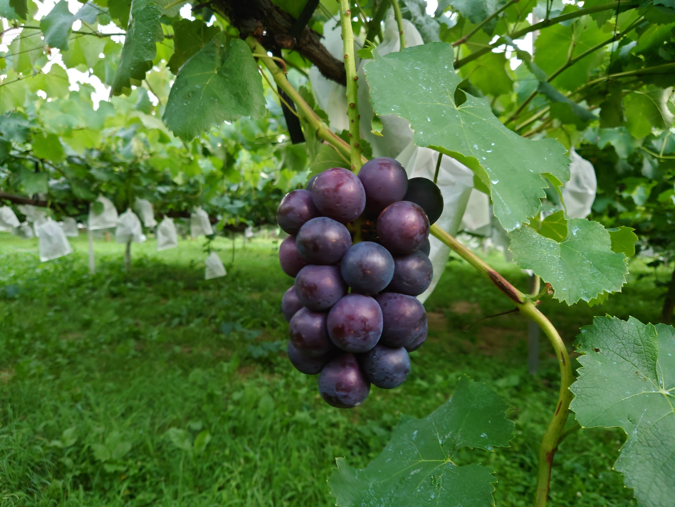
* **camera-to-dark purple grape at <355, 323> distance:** 23.0 centimeters
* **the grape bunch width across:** 7.7 centimeters
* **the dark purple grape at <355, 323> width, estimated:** 2.9 centimeters
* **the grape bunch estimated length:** 12.8 centimeters
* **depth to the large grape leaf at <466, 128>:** 23.4 centimeters
